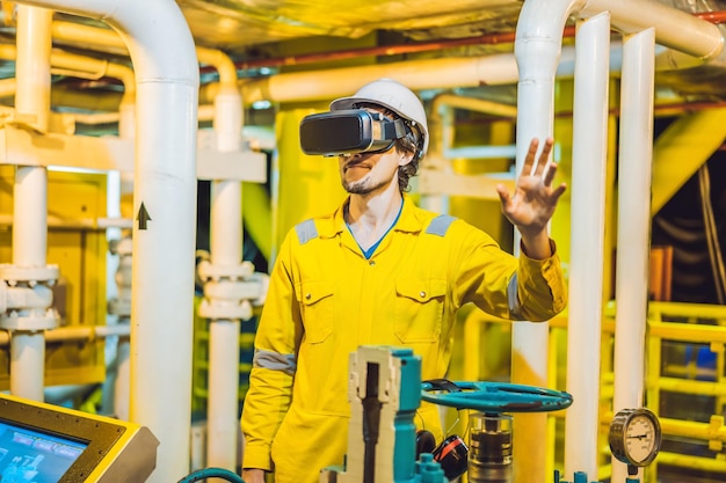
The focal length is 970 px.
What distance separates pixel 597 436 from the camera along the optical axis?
9.36 ft

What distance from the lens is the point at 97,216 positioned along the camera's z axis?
14.2ft

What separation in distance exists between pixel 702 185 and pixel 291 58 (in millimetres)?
3248

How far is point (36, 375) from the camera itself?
324 centimetres

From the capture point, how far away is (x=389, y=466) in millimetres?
1592

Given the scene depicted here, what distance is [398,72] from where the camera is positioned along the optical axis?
408 cm

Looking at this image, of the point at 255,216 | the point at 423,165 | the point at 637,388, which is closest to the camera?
the point at 637,388

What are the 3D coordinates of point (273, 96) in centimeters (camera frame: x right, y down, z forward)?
(-40, -64, 429)

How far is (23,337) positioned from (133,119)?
1.19 meters

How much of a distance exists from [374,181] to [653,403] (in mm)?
2565

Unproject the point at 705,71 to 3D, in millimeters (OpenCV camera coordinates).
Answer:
(1526, -759, 4340)

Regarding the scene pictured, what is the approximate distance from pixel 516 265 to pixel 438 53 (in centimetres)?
252

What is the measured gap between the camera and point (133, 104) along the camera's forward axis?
415 cm

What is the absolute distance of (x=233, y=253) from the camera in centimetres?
409

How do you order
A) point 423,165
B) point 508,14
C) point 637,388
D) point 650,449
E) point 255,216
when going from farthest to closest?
point 255,216
point 423,165
point 508,14
point 637,388
point 650,449

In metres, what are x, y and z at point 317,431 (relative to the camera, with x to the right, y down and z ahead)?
(-0.11, 0.47, 2.43)

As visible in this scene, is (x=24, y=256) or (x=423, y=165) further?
(x=423, y=165)

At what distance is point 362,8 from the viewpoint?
142 inches

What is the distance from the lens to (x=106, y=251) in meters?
4.29

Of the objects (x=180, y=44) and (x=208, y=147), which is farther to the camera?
(x=208, y=147)

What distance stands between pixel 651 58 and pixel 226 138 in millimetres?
1798

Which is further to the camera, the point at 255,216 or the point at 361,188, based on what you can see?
the point at 255,216

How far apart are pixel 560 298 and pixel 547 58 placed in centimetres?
81
